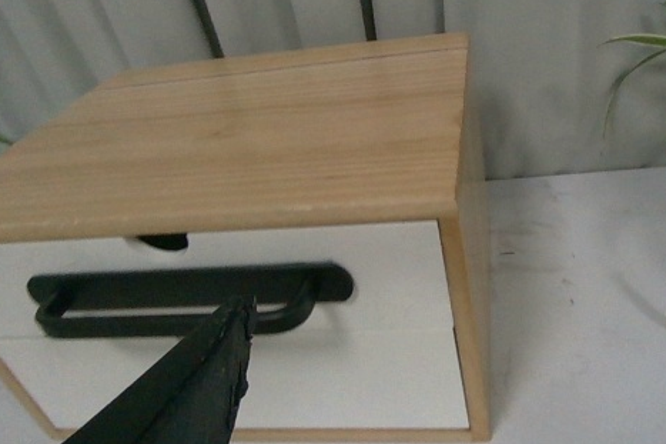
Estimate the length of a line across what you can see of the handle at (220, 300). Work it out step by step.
Real span ≈ 19.3 cm
Edges: (37, 308), (349, 296)
Apparent span = √((349 − 37)² + (308 − 296)²) = 312 px
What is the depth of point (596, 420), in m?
0.41
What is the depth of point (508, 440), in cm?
40.3
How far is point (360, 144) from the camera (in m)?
0.35
